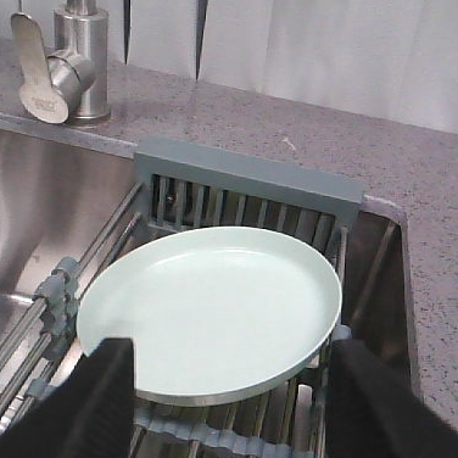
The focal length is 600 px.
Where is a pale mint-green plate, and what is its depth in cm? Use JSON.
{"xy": [213, 307], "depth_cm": 44.0}
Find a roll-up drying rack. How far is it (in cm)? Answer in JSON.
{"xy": [236, 440], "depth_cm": 37.0}
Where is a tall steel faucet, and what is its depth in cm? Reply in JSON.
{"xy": [72, 50], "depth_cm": 50.0}
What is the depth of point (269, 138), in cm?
57.0
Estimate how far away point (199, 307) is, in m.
0.441
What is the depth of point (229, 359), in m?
0.389
